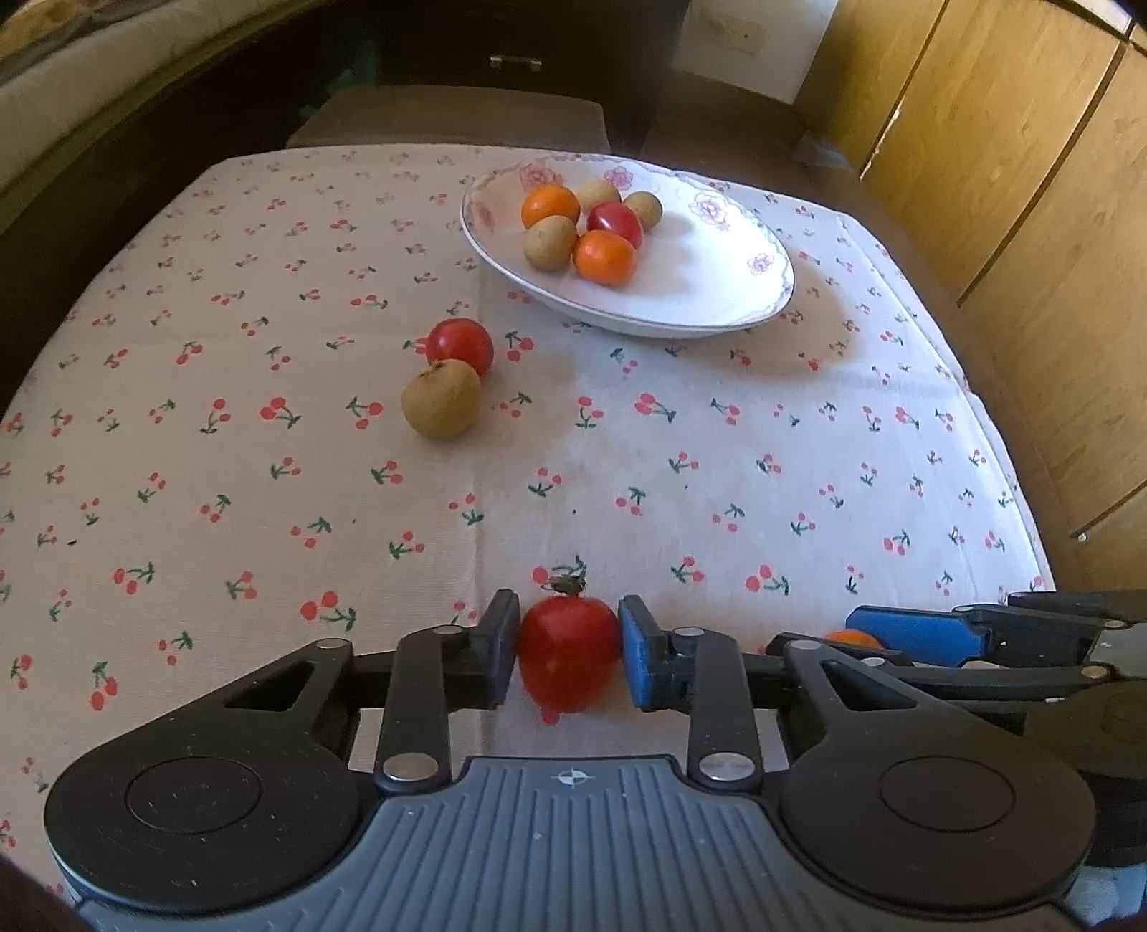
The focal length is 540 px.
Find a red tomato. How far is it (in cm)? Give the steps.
Position in the image: (456, 338)
Edge pixels: (428, 336), (493, 352)
Apparent size = √((493 − 428)² + (352 − 336)²) = 67 px
Actual size ≈ 2.7 cm
Distance = focal length × actual size ÷ apparent size = 540 × 2.7 ÷ 67 = 21.8 cm
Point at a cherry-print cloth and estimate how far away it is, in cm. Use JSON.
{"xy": [221, 490], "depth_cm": 17.2}
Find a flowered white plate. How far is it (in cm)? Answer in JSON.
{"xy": [715, 269], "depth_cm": 29.4}
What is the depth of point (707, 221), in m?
0.310
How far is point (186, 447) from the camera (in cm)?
17.7
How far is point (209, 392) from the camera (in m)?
0.193
